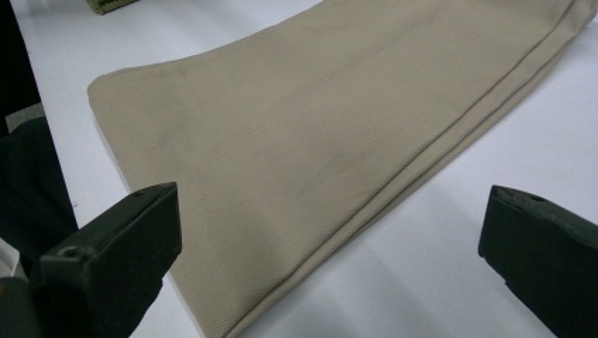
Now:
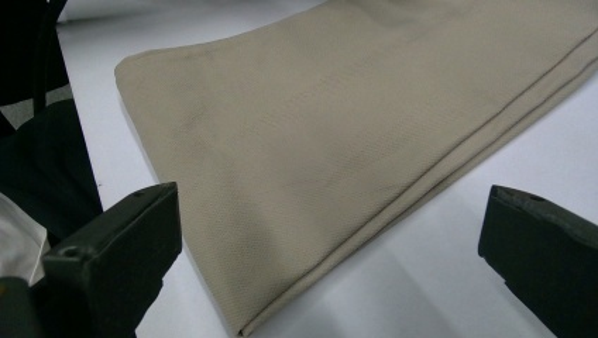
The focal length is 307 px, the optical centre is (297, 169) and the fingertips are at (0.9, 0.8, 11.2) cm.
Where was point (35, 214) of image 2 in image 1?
[8, 236]
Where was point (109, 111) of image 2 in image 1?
[83, 131]
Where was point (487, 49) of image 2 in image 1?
[448, 58]
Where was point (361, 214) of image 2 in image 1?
[333, 221]
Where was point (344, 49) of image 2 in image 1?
[314, 62]
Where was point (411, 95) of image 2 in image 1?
[378, 103]
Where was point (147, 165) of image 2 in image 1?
[123, 183]
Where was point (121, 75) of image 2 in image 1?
[95, 94]
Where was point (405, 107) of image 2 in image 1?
[372, 116]
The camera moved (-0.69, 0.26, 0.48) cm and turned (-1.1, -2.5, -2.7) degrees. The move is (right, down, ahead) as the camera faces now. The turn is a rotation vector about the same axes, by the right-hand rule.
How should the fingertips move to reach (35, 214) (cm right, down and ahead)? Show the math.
In image 1: (8, 236)
Lens distortion: small
Without the rotation = (8, 236) rotated by (1.1, 2.5, 2.7) degrees = (31, 215)
Shift in x = 31 - 35 = -4 px, too small to triangulate
Depth by eye ~ 23.7 cm
Right of the camera ~ -20.4 cm
Down from the camera ~ 3.5 cm
Offset = (right, down, depth) - fingertips = (-20.4, 3.5, 23.7) - (0.9, 0.8, 11.2) = (-21.3, 2.7, 12.5) cm
If I closed now, would that point be between the fingertips? no
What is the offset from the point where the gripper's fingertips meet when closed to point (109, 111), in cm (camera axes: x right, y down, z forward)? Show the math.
In image 1: (83, 131)
Lens distortion: small
Without the rotation = (83, 131) rotated by (1.1, 2.5, 2.7) degrees = (104, 117)
Shift in y = 117 - 111 = 6 px, too small to triangulate
Depth by eye ~ 20.6 cm
Right of the camera ~ -12.8 cm
Down from the camera ~ -3.9 cm
Offset = (right, down, depth) - fingertips = (-12.8, -3.9, 20.6) - (0.9, 0.8, 11.2) = (-13.7, -4.7, 9.4) cm
If I closed now, would that point be between the fingertips? no
